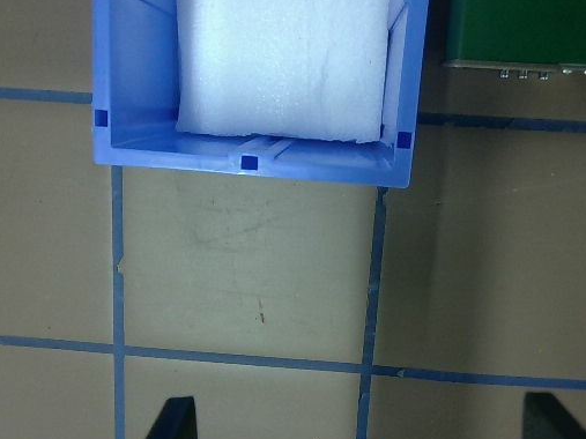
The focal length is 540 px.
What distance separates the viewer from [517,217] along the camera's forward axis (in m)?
0.467

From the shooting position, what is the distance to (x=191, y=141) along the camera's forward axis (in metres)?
0.413

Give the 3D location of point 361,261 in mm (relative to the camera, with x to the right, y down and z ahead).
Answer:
(62, 39, 488)

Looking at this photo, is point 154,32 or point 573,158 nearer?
point 154,32

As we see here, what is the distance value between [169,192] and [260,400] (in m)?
0.220

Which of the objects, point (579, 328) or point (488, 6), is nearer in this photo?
point (488, 6)

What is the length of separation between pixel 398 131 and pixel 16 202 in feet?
1.213

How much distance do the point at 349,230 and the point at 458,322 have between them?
13.4cm

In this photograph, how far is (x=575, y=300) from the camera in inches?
18.83

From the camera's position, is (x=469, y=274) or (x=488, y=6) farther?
(x=469, y=274)

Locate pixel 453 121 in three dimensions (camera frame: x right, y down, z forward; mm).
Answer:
(138, -84, 455)

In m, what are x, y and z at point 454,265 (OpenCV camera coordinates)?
(0.147, 0.041, 0.481)

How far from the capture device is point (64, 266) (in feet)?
1.689

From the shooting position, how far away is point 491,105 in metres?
0.450

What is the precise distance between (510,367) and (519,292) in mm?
74

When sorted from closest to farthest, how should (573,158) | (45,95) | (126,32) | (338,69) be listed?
(126,32)
(338,69)
(573,158)
(45,95)

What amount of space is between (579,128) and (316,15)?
9.54 inches

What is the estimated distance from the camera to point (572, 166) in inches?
17.88

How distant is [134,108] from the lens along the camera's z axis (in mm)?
372

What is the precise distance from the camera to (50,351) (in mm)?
535

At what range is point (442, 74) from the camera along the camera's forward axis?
0.448 metres

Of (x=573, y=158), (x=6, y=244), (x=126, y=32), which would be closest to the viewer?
(x=126, y=32)

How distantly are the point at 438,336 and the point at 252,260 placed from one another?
0.188m
